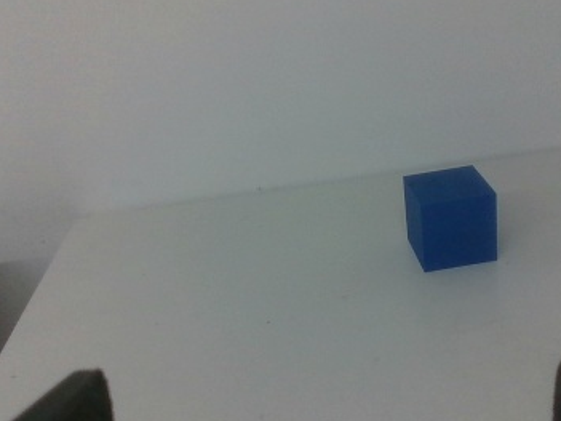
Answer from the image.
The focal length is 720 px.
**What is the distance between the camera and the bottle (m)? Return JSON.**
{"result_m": null}

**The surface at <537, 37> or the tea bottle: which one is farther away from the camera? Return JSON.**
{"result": null}

**Camera-to-surface at <539, 204> range (m)? Return JSON.**
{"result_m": 0.552}

**i need the depth for the surface at <251, 7>
Report lengths in m. Return JSON.**
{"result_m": 0.595}

